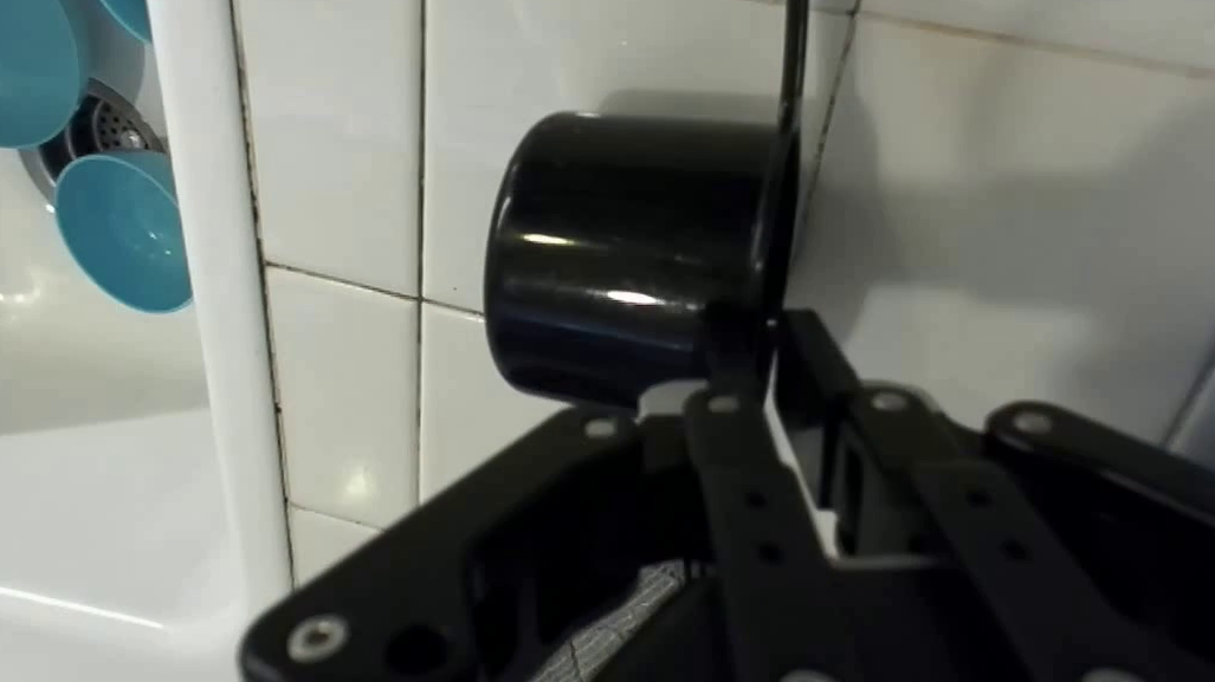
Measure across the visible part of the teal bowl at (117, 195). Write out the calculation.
True size ≈ 9.6 cm
Opposite edges: (107, 152), (132, 306)
Apparent size = sqrt((132 - 107)^2 + (306 - 152)^2) = 156 px
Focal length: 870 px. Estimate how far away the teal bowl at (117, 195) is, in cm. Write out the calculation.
Distance from the camera = focal length * true size / apparent size = 870 * 9.6 / 156 = 53.5 cm
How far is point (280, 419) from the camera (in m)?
0.326
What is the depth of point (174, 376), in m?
0.580
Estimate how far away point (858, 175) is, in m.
0.224
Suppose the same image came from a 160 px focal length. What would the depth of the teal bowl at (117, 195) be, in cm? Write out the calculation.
Distance from the camera = focal length * true size / apparent size = 160 * 9.6 / 156 = 9.8 cm
